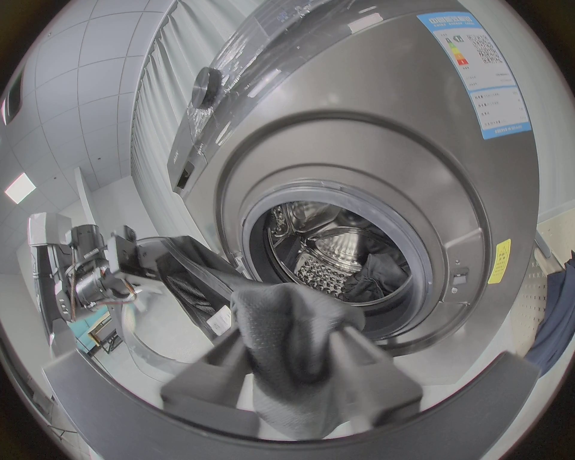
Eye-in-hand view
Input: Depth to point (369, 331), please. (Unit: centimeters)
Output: 23.4 cm
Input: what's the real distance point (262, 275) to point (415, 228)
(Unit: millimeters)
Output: 294 mm
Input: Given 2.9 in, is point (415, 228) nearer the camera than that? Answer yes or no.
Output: no
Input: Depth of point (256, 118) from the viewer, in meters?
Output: 0.144 m
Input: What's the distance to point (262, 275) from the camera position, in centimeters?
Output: 33.3 cm
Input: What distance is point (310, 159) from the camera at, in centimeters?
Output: 15.2 cm
